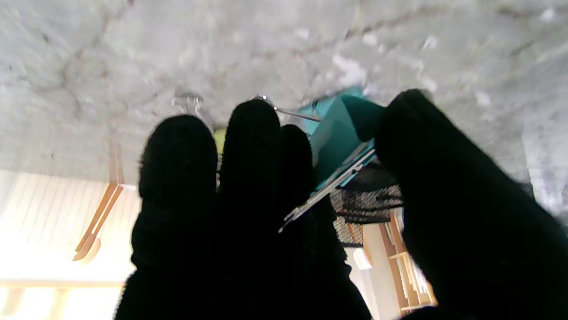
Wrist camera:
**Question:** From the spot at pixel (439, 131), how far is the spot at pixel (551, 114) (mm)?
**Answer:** 218 mm

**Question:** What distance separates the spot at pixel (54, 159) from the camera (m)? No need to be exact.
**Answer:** 0.36 m

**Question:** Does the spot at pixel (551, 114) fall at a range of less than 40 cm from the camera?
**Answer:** yes

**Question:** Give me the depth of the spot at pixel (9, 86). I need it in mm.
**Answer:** 195 mm

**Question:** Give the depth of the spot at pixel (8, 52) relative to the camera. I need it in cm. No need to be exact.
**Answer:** 16 cm

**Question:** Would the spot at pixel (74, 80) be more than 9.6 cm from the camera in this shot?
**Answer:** yes

